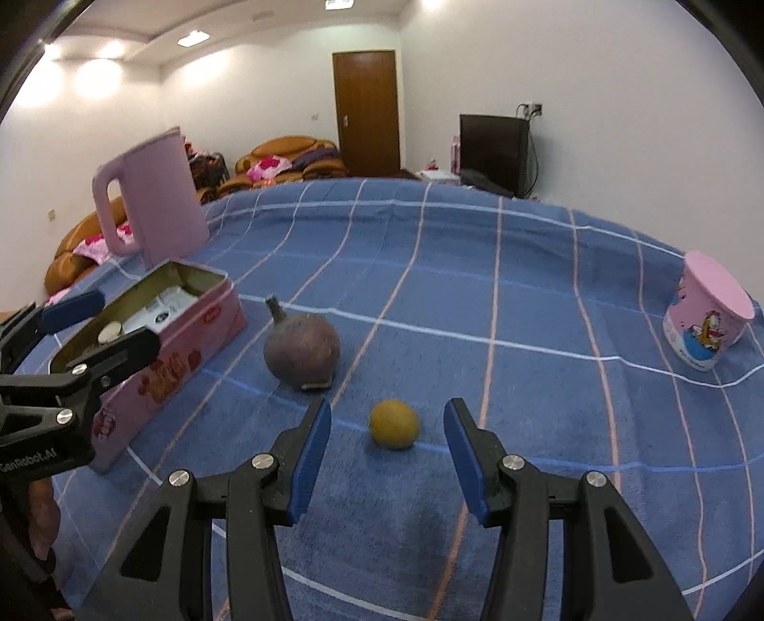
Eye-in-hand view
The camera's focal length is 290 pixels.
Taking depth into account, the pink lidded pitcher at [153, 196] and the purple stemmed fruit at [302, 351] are 40.2 cm apart.
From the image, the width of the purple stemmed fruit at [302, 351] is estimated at 4.7 cm.
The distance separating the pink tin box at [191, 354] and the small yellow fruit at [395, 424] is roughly 16.3 cm.
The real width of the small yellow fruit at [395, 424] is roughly 2.7 cm.
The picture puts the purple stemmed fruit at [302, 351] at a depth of 16.0 cm.
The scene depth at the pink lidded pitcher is 30.7 cm.
